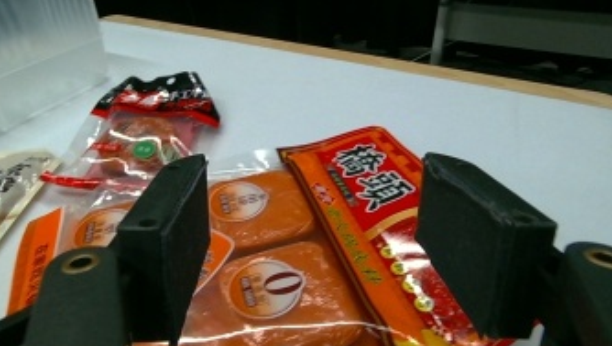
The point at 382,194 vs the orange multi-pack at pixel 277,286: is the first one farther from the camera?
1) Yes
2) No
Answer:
1
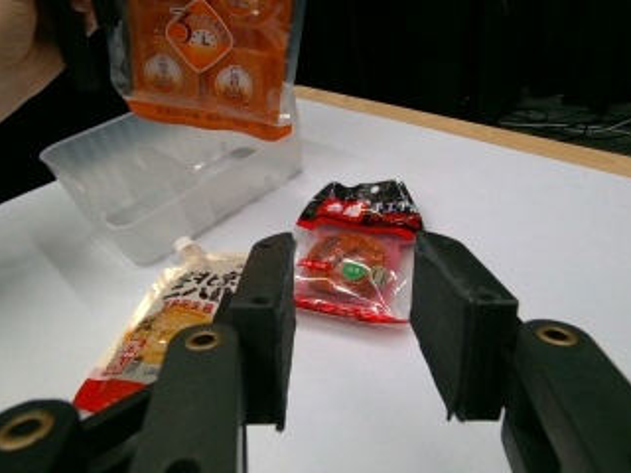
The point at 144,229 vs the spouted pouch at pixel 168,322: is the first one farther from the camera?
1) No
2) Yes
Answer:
2
